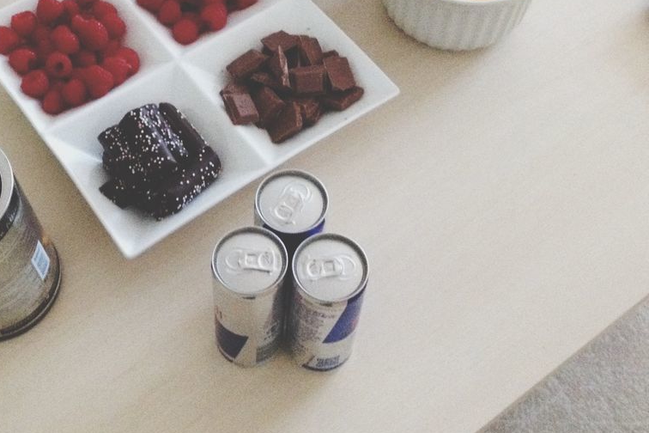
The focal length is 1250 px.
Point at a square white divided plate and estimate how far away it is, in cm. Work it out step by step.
Position in the image: (182, 76)
Edge pixels: (27, 116), (347, 37)
Span in the image = sqrt((347 - 27)^2 + (116 - 37)^2) = 330 px
Real span ≈ 23.8 cm
Depth = focal length * real span / span in the image = 1250 * 23.8 / 330 = 90.2 cm
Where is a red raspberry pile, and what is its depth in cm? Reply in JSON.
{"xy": [68, 49], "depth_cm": 90.3}
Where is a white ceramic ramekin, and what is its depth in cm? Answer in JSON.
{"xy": [449, 9], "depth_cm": 89.0}
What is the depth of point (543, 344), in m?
0.81
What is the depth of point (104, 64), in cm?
90.3
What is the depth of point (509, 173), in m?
0.88
